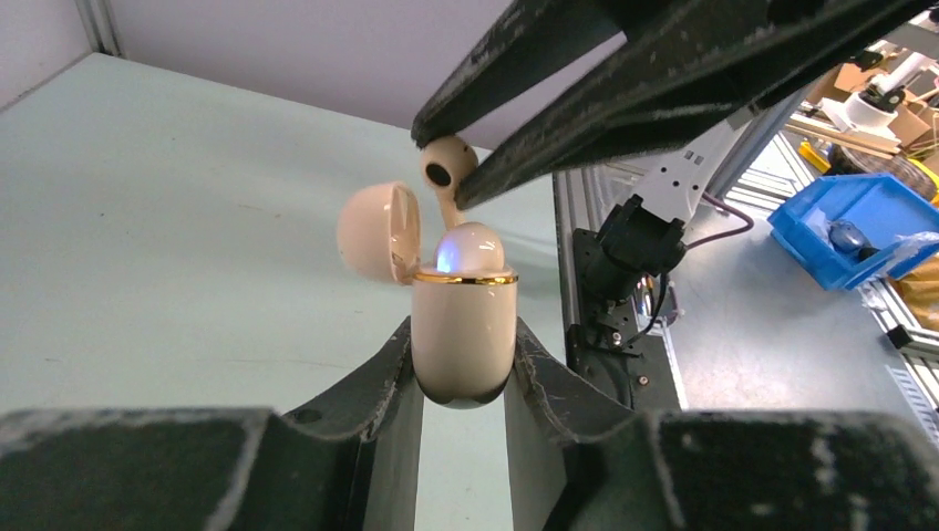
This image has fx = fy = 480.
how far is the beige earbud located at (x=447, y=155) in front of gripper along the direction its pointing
The fingertips would come level with the beige earbud located at (x=447, y=155) after a forward move of 1.7 cm.
